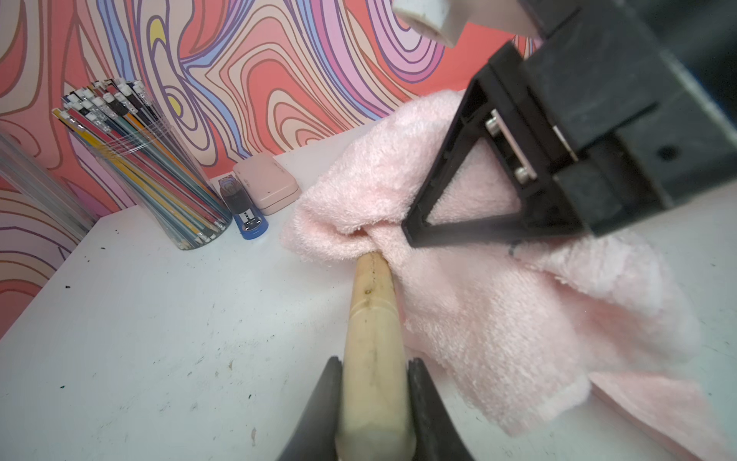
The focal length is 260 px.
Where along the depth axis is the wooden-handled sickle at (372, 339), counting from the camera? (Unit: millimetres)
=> Somewhere near 88 mm.
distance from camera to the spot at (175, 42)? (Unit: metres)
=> Roughly 0.437 m.
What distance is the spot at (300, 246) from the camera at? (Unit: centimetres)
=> The depth is 16.1 cm.
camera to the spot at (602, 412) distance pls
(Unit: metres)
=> Approximately 0.155 m.
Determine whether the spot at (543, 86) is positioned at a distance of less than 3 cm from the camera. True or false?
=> False.
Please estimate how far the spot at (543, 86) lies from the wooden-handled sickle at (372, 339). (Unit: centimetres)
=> Roughly 8.6 cm in a straight line.
